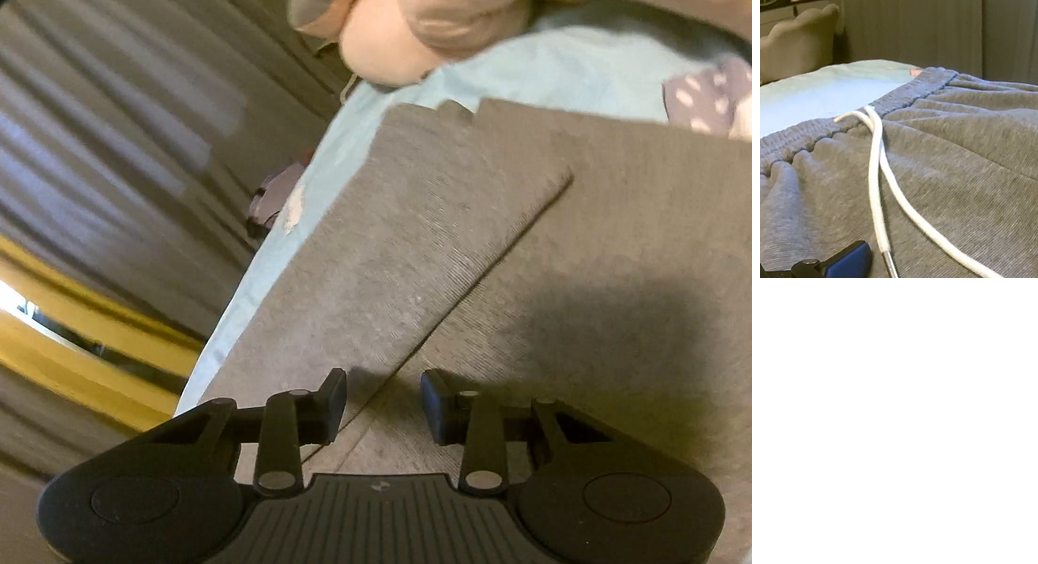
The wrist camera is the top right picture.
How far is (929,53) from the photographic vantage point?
1065mm

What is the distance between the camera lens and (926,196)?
0.16 metres

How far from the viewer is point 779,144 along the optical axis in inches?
8.60

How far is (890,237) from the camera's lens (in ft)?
0.46

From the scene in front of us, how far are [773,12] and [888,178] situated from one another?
150.0cm

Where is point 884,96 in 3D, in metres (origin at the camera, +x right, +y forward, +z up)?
(-0.017, 0.305, 0.047)

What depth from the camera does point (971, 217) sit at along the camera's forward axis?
0.14 meters

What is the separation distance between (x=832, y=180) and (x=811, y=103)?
0.20 metres

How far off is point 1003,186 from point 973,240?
0.04 meters

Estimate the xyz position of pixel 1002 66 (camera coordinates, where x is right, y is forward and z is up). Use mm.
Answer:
(345, 867, 262)

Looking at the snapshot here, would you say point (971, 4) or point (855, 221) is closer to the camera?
point (855, 221)

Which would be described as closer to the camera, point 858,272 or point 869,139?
point 858,272

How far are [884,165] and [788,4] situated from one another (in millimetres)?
1586

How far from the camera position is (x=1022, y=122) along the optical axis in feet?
0.63

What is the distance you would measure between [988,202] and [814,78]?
0.42m

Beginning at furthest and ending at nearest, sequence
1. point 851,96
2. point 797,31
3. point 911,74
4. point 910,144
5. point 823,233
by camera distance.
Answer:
point 797,31 > point 911,74 > point 851,96 > point 910,144 > point 823,233

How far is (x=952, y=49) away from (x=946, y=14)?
0.14 m

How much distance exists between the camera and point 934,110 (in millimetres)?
240

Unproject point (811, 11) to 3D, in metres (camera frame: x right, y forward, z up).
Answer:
(-0.431, 1.125, 0.600)

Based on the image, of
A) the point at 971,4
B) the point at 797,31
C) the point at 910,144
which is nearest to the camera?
the point at 910,144

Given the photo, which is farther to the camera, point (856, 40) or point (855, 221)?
point (856, 40)

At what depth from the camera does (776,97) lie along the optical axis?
40.9 centimetres

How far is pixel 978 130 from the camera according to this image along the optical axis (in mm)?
194
